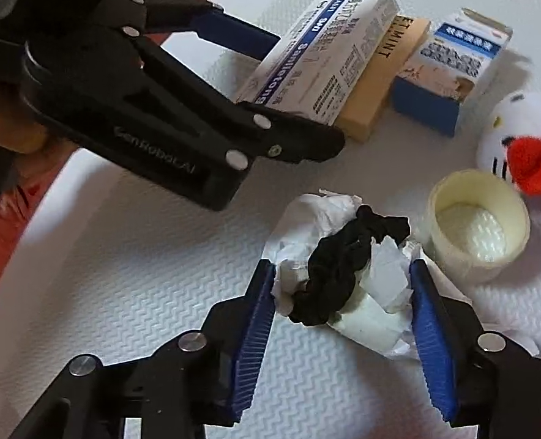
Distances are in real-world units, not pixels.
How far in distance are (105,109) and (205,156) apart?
3.4cm

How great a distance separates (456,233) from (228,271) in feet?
0.325

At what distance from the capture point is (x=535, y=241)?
133mm

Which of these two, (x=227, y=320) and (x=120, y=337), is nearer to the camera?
(x=227, y=320)

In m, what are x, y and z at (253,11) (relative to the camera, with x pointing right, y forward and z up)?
(-0.018, 0.252, 0.154)

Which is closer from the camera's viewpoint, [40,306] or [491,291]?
[491,291]

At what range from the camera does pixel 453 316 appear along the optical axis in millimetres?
83

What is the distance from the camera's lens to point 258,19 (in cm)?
24.4

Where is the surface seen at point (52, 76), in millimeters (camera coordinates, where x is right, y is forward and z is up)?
(-65, 90, 38)

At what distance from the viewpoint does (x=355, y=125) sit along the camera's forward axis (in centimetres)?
16.8

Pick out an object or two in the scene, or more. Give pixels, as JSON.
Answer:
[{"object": "black hair tie", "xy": [350, 269]}]

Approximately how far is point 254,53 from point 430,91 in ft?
0.364

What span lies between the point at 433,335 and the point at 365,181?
9.7 cm

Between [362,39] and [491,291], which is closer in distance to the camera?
[491,291]

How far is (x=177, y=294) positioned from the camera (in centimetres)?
16.8

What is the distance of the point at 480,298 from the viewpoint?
0.131 metres

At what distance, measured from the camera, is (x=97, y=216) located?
0.662ft

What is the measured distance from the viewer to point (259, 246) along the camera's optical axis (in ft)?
0.548
